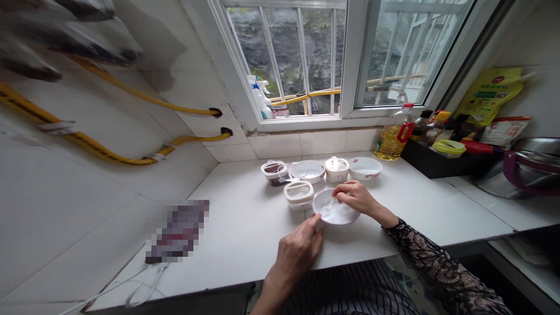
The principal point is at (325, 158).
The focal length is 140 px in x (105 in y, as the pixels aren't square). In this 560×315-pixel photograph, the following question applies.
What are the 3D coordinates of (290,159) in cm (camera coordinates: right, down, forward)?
(-16.3, 0.9, 64.2)

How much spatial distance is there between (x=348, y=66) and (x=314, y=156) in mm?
444

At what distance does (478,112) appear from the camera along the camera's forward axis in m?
0.512

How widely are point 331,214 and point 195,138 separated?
558 millimetres

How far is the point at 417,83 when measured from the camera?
1.104m

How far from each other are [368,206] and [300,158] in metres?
0.432

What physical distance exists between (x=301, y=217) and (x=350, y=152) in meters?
0.427

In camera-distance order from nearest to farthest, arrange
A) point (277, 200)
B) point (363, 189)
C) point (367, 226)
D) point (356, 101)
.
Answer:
1. point (363, 189)
2. point (367, 226)
3. point (277, 200)
4. point (356, 101)

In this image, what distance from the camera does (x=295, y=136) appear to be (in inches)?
21.87

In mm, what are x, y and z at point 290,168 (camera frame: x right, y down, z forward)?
(-121, 46, 477)

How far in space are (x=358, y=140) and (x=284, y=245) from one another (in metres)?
0.538

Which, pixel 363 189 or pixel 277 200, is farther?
pixel 277 200

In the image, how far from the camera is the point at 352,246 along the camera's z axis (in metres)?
0.305

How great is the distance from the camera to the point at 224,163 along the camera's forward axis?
23.89 inches

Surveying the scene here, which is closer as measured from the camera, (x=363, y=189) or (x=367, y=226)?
(x=363, y=189)

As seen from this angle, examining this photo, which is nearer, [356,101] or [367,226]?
[367,226]

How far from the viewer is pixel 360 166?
0.520 meters

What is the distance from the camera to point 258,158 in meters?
0.617

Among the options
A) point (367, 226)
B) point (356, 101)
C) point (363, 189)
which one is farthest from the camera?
point (356, 101)

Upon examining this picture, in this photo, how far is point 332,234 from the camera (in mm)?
329

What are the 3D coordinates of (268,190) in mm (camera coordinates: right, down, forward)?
(-188, 142, 452)

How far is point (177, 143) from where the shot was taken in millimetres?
413

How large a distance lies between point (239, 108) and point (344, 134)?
1.334 ft
